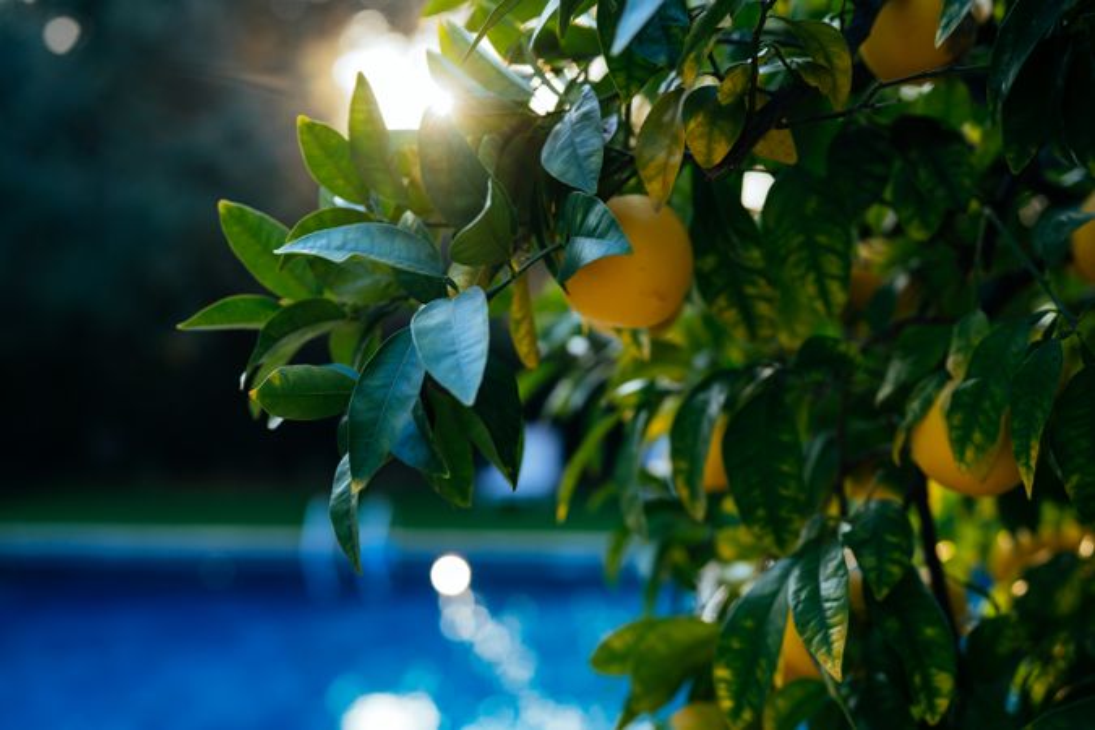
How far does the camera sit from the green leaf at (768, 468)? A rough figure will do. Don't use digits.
Ninety-six centimetres
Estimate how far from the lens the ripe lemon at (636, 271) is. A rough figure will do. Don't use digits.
Eighty-eight centimetres
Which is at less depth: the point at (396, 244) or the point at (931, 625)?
The point at (396, 244)
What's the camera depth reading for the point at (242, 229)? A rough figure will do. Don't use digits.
Ninety-two centimetres
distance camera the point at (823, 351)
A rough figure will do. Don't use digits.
Ninety-nine centimetres
